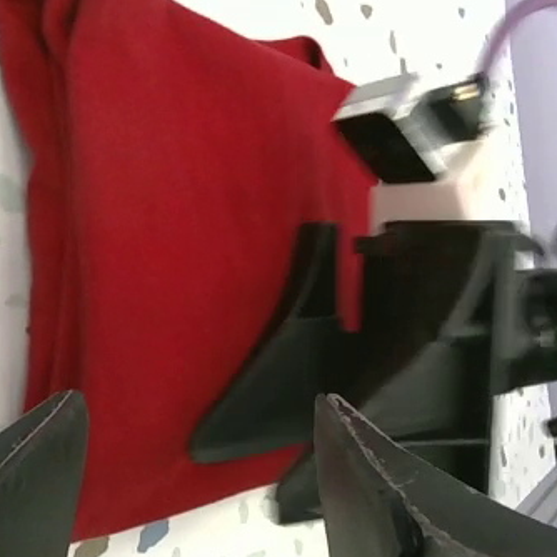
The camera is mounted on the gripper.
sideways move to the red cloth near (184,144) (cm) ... left 1.2
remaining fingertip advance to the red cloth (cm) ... 14.9
